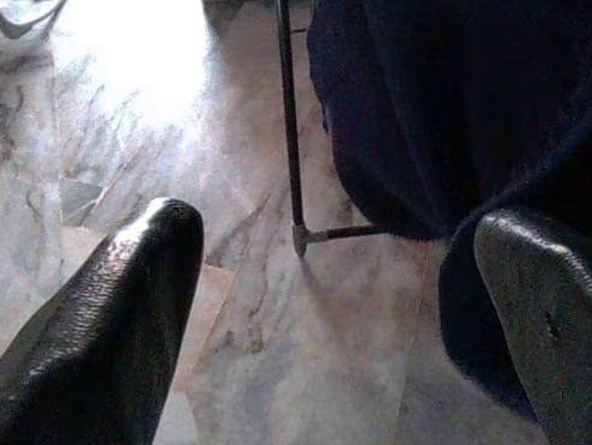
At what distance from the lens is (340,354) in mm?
739

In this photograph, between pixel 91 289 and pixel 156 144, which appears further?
pixel 156 144

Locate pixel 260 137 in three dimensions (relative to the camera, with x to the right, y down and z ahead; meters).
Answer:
(-0.071, -0.174, 0.987)

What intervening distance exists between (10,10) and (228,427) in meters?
1.22

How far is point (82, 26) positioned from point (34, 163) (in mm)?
465

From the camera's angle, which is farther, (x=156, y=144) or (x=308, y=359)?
(x=156, y=144)

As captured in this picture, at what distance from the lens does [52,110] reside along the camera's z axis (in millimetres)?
1051

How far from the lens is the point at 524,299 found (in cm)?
8.3

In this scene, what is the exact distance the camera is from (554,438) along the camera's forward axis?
76mm

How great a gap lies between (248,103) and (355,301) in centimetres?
50.5

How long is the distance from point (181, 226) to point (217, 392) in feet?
2.22

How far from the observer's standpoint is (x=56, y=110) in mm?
1050

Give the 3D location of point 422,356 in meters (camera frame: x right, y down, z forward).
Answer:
(0.191, 0.202, 0.736)

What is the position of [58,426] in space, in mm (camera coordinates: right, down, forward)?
(-26, 23, 56)

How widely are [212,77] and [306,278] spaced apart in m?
0.56

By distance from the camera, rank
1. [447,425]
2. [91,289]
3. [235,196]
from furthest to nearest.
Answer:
[235,196] → [447,425] → [91,289]

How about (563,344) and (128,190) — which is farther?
(128,190)

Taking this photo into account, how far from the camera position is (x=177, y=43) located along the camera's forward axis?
3.857 feet

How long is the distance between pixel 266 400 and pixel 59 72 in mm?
891

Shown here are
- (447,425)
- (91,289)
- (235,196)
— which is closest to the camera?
(91,289)

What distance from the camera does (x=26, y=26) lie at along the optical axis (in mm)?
1172

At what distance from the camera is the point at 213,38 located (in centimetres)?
118.6

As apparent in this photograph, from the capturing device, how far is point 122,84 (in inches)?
43.07
